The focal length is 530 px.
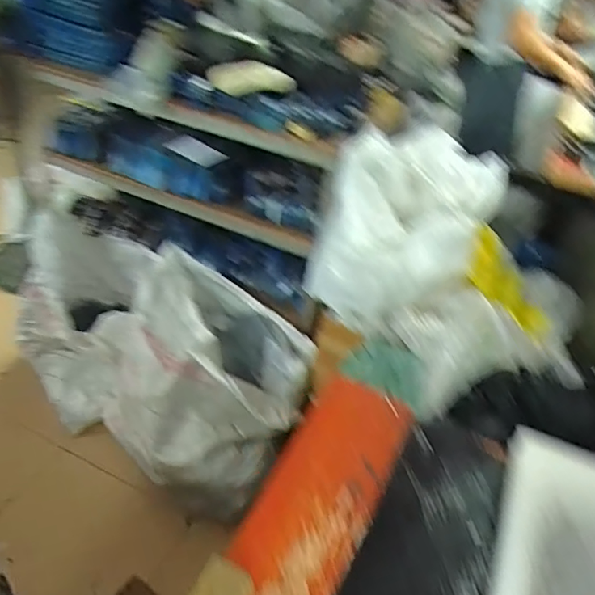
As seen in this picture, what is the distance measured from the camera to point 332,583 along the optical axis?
0.50 metres

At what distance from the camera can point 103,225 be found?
1.73 metres

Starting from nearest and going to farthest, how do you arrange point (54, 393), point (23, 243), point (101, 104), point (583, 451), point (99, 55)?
1. point (583, 451)
2. point (99, 55)
3. point (101, 104)
4. point (54, 393)
5. point (23, 243)

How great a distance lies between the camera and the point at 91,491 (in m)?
1.59

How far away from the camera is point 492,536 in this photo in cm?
57.3

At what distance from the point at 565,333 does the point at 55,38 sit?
5.192 feet

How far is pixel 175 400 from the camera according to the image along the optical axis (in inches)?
56.83

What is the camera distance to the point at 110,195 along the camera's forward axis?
1913 millimetres

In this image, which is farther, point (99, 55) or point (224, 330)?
point (224, 330)

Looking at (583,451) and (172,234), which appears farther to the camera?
(172,234)

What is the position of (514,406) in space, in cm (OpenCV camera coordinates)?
(35.3, 17.7, 86.8)

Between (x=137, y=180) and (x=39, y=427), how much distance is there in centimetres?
80.3

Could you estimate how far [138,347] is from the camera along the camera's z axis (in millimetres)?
1572

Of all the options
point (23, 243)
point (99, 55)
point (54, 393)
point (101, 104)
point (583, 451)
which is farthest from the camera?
point (23, 243)

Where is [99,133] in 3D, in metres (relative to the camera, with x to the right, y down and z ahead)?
(-0.551, -0.457, 1.489)

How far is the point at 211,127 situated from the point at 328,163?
0.33m

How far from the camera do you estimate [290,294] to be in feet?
5.61

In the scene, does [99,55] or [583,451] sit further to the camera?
[99,55]

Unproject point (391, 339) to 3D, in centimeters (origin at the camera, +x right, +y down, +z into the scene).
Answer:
(25.0, 11.3, 141.6)

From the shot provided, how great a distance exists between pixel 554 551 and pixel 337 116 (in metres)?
1.14

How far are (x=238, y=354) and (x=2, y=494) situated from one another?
0.79m

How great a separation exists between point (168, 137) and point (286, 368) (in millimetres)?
724

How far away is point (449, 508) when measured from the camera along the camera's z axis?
1.943ft
